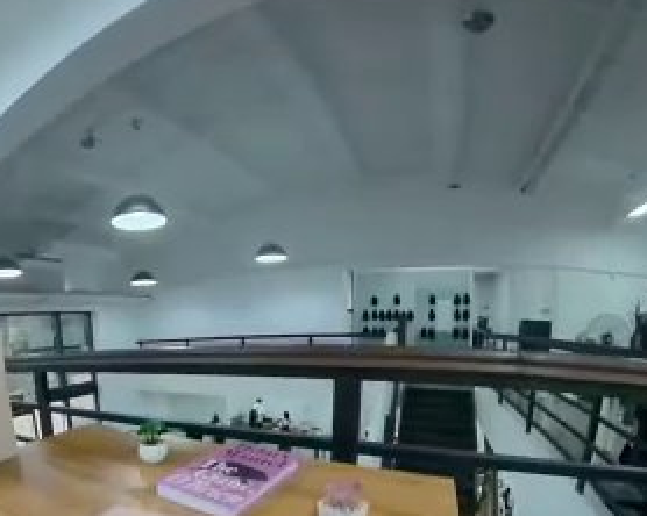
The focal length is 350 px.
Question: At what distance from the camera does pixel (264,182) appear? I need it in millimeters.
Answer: approx. 6006 millimeters

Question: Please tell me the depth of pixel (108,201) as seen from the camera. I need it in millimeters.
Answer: approx. 5194 millimeters

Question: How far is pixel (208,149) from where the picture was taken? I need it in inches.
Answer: approx. 186.1 inches

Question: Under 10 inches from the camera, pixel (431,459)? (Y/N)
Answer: N

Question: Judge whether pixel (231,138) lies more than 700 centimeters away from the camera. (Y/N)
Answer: N

